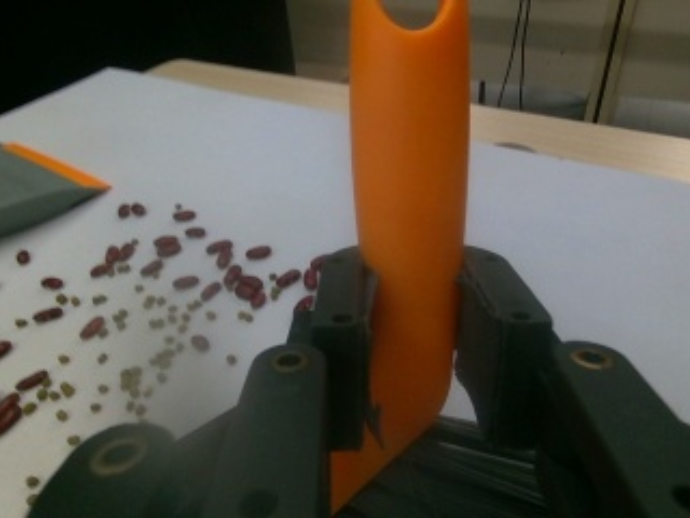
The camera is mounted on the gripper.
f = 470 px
the handle at (408, 195) depth (from camera) = 0.081 m
the beans at (93, 329) distance from viewpoint = 0.273 m
range to point (589, 169) = 0.325 m
point (287, 55) depth estimate = 1.442 m
distance to point (682, 59) minus distance to point (688, 391) = 0.946 m
extra depth of point (572, 307) over point (404, 178) = 0.157 m
